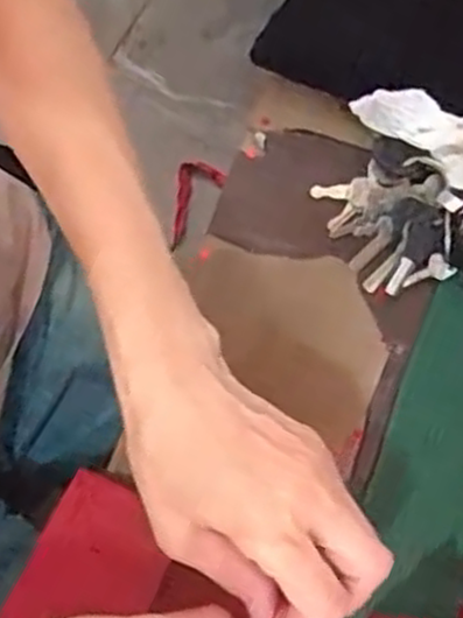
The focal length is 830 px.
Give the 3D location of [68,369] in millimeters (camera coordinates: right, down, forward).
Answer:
(-101, 38, 529)

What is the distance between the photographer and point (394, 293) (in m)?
0.439

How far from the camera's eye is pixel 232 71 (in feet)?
3.479

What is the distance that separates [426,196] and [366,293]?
6.4 cm

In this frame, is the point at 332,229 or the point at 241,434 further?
the point at 332,229

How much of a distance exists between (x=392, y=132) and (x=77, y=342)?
23.3 cm

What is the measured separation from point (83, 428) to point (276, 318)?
163 millimetres

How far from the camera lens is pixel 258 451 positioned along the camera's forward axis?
0.335 meters

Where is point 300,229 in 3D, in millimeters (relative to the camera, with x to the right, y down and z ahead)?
(39, -45, 462)

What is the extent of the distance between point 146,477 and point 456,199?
229 millimetres

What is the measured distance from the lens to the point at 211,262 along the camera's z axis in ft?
1.499

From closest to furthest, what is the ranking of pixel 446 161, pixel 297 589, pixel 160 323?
pixel 297 589 < pixel 160 323 < pixel 446 161

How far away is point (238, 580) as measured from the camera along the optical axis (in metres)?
0.352

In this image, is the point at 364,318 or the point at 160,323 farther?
the point at 364,318

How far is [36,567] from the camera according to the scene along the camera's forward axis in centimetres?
39.0

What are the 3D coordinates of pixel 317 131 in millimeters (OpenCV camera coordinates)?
(51, -104, 484)

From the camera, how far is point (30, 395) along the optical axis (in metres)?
0.530

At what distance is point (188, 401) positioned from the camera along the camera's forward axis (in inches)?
13.42

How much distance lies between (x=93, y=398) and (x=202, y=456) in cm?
21.3

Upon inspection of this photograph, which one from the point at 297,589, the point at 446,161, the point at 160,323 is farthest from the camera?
the point at 446,161

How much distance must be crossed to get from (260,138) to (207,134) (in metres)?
0.577

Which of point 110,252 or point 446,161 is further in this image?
point 446,161

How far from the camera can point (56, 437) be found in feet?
1.763
